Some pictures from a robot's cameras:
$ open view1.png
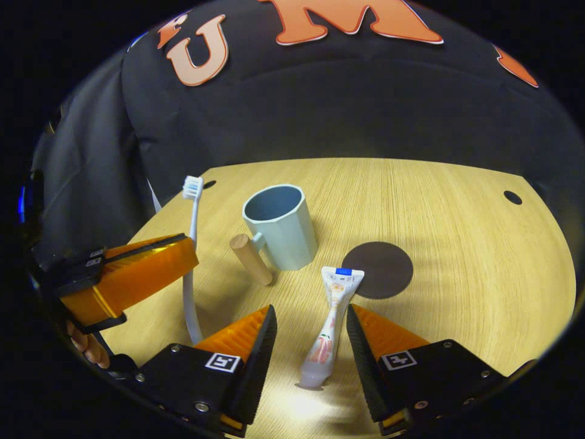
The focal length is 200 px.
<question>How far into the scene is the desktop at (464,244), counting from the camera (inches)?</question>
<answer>7.9</answer>
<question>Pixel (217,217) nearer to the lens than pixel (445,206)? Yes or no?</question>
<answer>No.</answer>
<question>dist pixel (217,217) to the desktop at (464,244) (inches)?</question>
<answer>18.5</answer>
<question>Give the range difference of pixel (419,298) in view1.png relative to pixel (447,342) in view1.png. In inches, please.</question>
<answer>4.8</answer>
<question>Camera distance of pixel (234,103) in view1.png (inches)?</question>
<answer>16.7</answer>
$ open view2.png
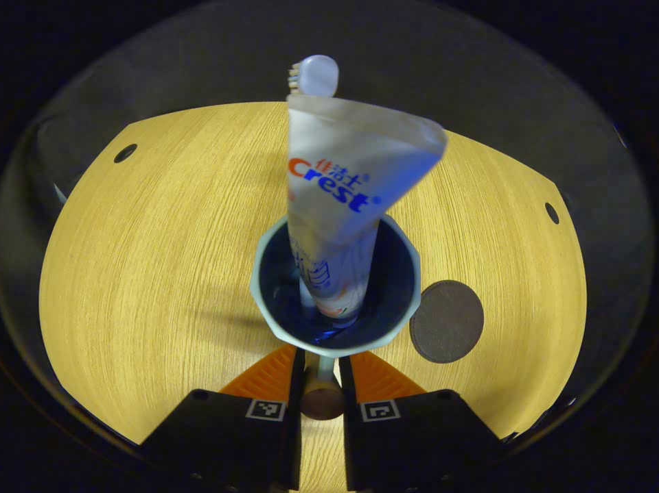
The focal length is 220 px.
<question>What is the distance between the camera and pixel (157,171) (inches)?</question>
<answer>8.8</answer>
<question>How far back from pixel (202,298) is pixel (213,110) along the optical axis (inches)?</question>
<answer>4.8</answer>
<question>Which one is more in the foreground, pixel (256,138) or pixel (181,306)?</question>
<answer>pixel (181,306)</answer>
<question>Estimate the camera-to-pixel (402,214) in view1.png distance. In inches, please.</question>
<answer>10.9</answer>
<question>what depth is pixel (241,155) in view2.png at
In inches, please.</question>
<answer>9.5</answer>
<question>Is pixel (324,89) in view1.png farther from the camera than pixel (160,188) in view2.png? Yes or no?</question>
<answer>Yes.</answer>
